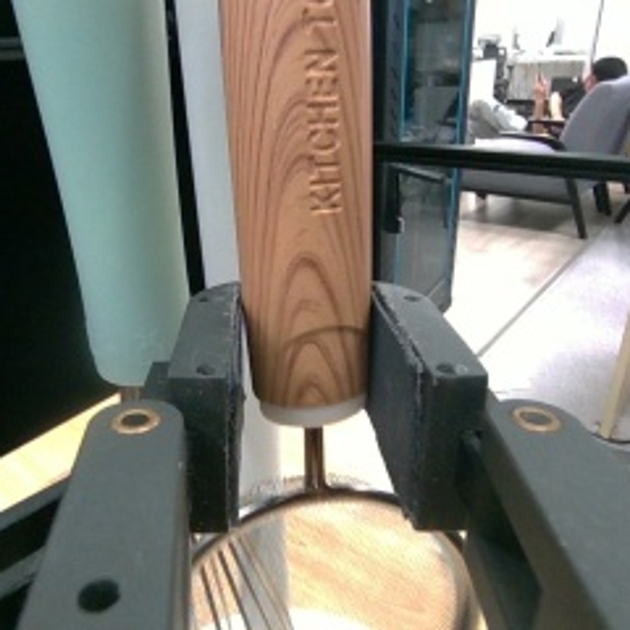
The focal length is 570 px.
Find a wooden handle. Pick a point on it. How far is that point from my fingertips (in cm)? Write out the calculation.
Where the fingertips would meet: at (316, 348), depth: about 11.2 cm
Wooden handle: at (295, 40), depth: about 8.5 cm
Ahead = object depth - fingertip depth = 8.5 - 11.2 = -2.7 cm
Right of the fingertips: about -0.5 cm
Down from the fingertips: about -4.7 cm
Distance = sqrt(ahead^2 + right^2 + down^2) = sqrt((-2.7)^2 + (-0.5)^2 + (-4.7)^2) = 5.4 cm
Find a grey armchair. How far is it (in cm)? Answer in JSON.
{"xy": [602, 119], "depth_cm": 276.7}
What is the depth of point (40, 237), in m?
1.216
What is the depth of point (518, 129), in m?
3.512
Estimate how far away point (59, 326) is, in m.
1.305
